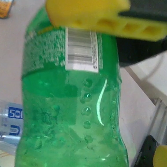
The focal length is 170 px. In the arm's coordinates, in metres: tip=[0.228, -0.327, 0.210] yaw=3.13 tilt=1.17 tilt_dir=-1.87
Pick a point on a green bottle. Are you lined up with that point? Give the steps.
Green bottle: pixel (72, 118)
Going straight down, the gripper lands at: (66, 155)
Error right in the picture ≈ -0.010 m, after correcting for the viewing angle (in raw pixels, the point is right of the landing spot)
Error up in the picture ≈ 0.010 m
Picture right, in the arm's axes = (cos(yaw), sin(yaw)) = (cos(3.13), sin(3.13)) = (-1.000, 0.012)
Picture up, in the arm's axes = (-sin(yaw), cos(yaw)) = (-0.012, -1.000)
Move = error right * picture right + error up * picture up = -0.010 * (-1.000, 0.012) + 0.010 * (-0.012, -1.000) = (0.010, -0.010) m
Goal = tip + move = (0.228, -0.327) + (0.010, -0.010) = (0.238, -0.337) m
Length of the move = sqrt(0.010^2 + (-0.010)^2) = 0.014 m
Lined up (within 0.02 m)? 0.014 < 0.02, so yes
